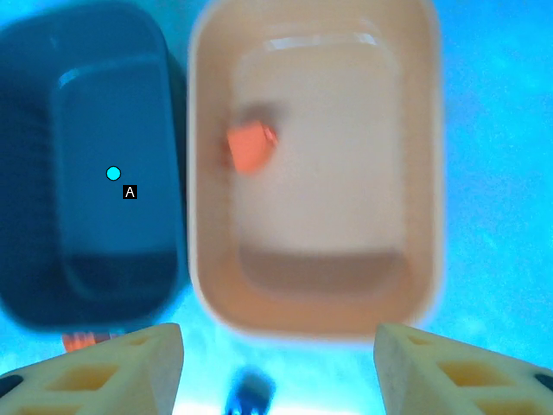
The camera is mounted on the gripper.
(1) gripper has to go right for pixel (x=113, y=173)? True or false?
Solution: False
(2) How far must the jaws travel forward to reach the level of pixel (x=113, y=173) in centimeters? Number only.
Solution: 22.8
